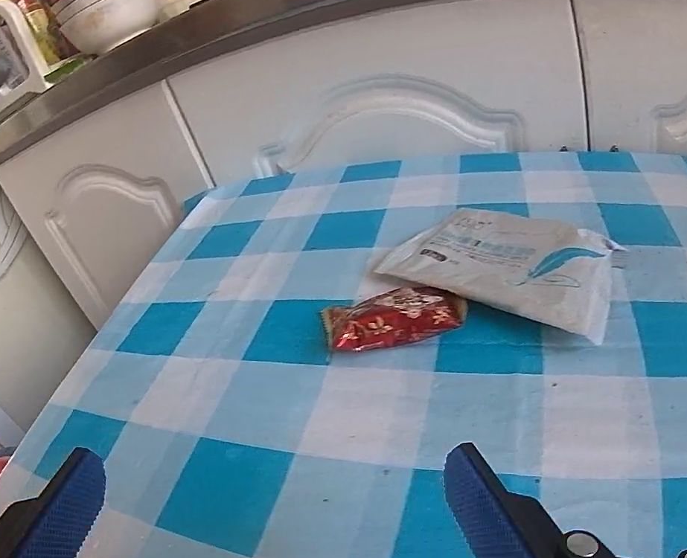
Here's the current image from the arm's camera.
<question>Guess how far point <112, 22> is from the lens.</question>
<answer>422 millimetres</answer>
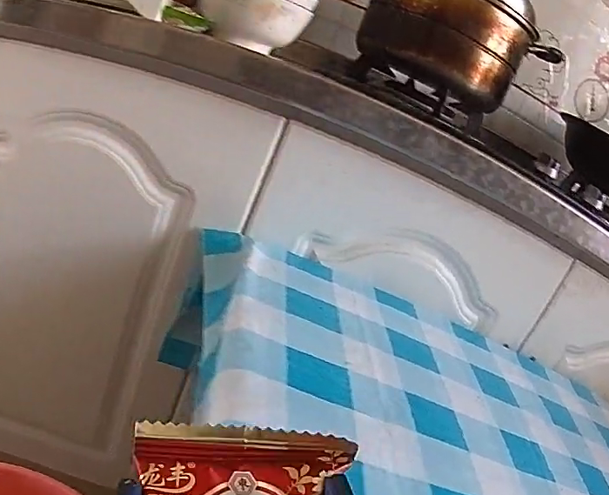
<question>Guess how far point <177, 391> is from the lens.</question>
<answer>691 millimetres</answer>
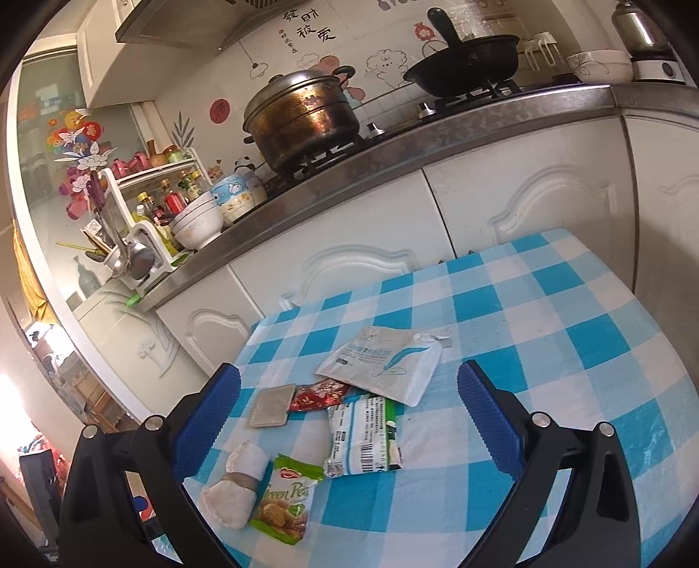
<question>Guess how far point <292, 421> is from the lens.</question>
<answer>275 millimetres</answer>
